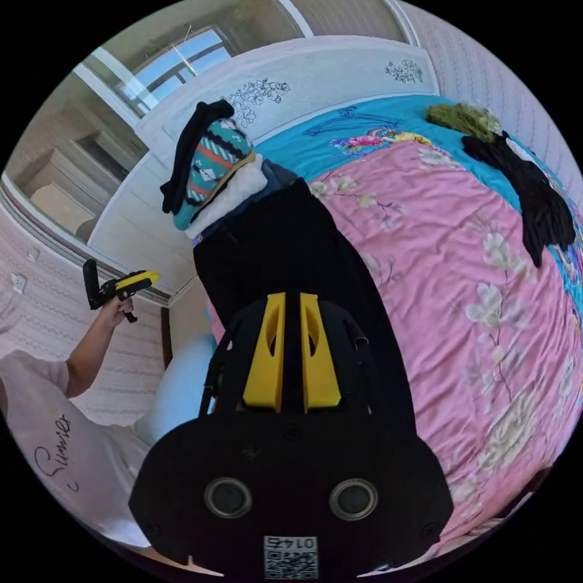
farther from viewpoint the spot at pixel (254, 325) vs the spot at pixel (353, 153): spot at pixel (353, 153)
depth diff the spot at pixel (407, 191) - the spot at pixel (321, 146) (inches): -9
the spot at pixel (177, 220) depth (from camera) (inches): 18
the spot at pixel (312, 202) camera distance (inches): 16
